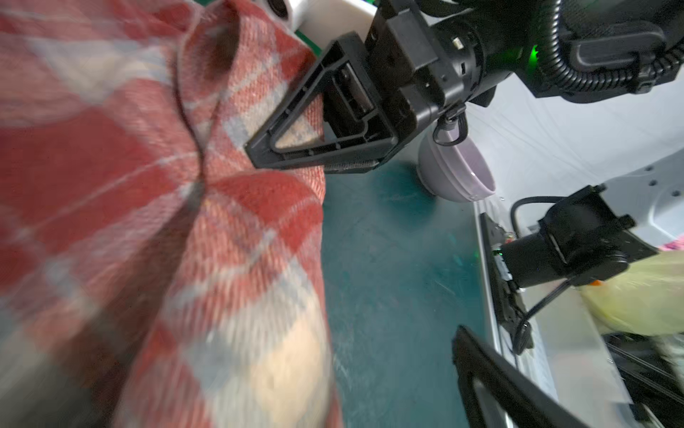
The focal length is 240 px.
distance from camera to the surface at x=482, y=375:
7.8 cm.
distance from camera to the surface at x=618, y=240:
26.9 cm.
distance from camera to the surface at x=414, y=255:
24.6 cm.
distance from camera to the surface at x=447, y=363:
20.6 cm.
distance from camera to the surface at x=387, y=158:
15.0 cm.
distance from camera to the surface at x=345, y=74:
13.1 cm.
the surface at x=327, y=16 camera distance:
14.7 cm.
